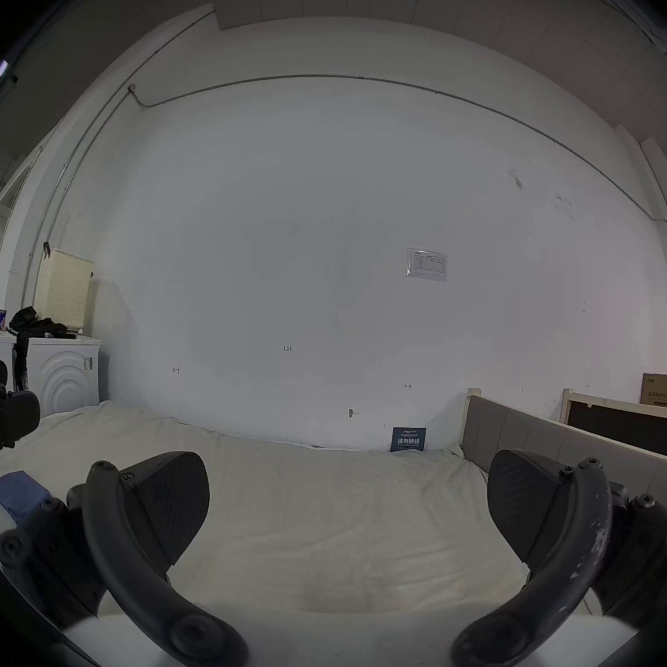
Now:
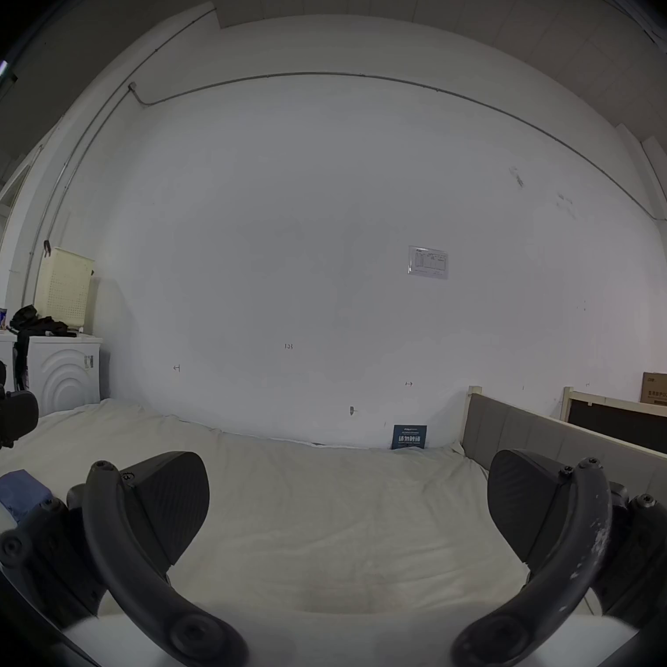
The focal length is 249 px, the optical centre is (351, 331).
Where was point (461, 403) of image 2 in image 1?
[461, 405]
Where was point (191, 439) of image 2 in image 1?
[190, 440]
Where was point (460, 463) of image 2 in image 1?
[459, 465]
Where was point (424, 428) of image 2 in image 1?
[423, 431]
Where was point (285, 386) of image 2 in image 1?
[284, 389]
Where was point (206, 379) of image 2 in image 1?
[205, 381]
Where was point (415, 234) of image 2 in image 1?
[413, 236]
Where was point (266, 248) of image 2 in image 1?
[265, 250]
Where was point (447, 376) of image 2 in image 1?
[446, 378]
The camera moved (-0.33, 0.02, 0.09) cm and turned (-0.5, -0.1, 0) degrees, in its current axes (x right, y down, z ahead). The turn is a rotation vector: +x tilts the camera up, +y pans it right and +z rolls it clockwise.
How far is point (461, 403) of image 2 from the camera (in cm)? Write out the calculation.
In image 1: (461, 405)
Lens distortion: too large to triangulate
Depth by eye ≈ 120.4 cm
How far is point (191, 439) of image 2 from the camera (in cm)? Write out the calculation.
In image 1: (190, 440)
Lens distortion: too large to triangulate
Depth by eye ≈ 86.2 cm
